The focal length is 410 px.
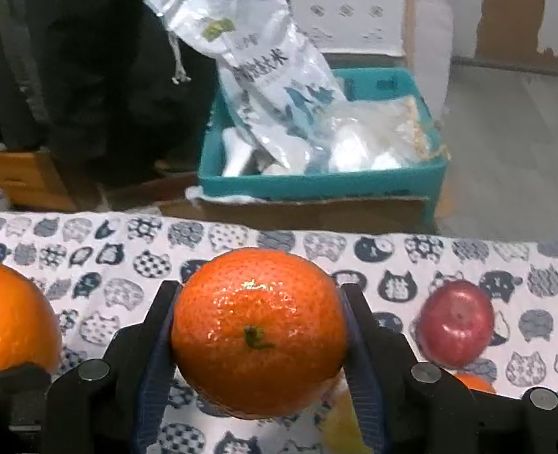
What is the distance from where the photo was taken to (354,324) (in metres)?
0.10

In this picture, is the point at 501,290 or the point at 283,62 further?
the point at 283,62

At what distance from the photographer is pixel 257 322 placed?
8.7 cm

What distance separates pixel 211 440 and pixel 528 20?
172.4 centimetres

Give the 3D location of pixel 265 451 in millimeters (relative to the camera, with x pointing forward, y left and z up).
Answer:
(309, 9, -189)

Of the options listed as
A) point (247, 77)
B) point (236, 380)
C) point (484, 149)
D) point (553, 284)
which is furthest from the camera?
point (484, 149)

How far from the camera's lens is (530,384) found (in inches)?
12.29

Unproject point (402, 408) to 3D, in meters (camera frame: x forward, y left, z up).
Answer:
(0.074, -0.025, -0.036)

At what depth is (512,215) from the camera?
918 mm

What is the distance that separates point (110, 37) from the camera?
0.57 meters

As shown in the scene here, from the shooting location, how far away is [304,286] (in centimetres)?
9.3

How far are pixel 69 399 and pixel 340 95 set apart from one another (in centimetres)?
66.6

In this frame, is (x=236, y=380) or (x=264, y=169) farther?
(x=264, y=169)

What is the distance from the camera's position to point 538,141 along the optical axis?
1103mm

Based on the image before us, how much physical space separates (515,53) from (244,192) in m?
1.47

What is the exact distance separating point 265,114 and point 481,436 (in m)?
0.58

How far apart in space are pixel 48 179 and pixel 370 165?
78.8 centimetres

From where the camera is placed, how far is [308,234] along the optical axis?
434mm

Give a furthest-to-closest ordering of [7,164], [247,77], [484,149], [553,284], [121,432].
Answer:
1. [484,149]
2. [7,164]
3. [247,77]
4. [553,284]
5. [121,432]

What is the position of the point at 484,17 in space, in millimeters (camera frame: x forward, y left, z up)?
(1306, -814, 792)

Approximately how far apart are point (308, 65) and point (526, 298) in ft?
1.61

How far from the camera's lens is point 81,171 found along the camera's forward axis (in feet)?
3.15

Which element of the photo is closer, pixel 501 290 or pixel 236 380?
pixel 236 380
